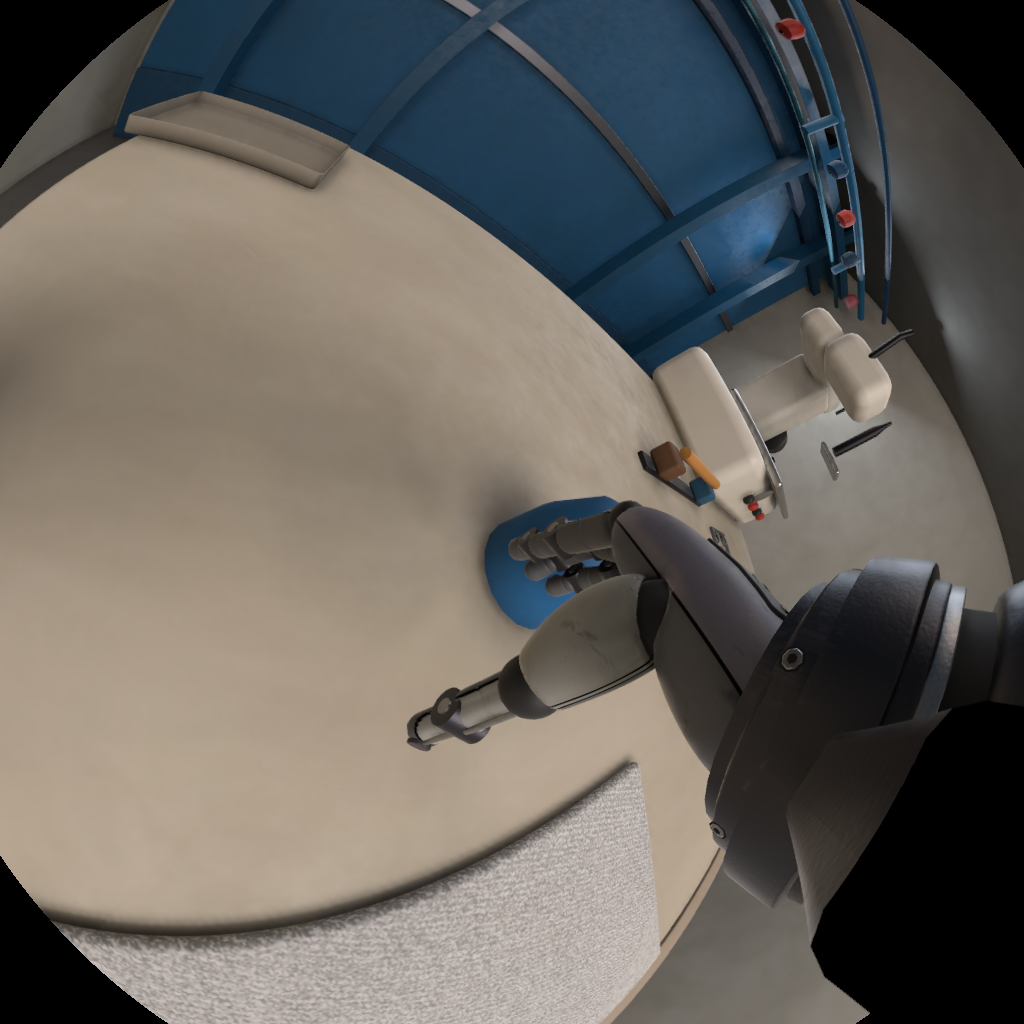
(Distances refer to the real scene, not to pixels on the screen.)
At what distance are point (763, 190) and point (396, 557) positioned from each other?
2.985 meters

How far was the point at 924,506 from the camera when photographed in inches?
63.93

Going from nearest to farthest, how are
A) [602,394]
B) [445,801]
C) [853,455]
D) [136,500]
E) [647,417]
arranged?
[136,500]
[445,801]
[602,394]
[647,417]
[853,455]

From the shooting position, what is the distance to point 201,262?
0.529ft

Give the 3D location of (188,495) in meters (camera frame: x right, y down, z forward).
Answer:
(-0.159, -0.008, 0.134)

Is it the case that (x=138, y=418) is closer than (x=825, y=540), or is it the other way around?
(x=138, y=418)

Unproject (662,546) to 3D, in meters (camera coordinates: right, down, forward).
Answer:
(0.037, 0.008, 0.086)

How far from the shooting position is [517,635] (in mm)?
263

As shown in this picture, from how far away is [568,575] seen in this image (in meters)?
0.180

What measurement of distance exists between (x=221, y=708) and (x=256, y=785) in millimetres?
39

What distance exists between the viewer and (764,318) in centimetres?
277.9

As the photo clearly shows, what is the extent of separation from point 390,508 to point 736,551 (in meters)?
1.338

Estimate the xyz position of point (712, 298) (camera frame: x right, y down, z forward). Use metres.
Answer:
(1.683, -1.792, 2.446)

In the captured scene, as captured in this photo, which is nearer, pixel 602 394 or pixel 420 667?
pixel 420 667

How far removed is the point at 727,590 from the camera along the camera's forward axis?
6.4 centimetres

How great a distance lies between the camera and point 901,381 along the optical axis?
1.783m

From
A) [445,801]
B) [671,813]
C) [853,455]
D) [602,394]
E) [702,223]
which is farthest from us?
[853,455]

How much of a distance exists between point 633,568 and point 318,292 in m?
0.313

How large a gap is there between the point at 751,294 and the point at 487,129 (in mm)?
2373

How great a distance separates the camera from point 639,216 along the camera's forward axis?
6.115ft

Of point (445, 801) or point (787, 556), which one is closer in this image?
point (445, 801)

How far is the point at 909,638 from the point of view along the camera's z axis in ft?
0.076

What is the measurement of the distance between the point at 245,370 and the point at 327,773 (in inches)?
9.09
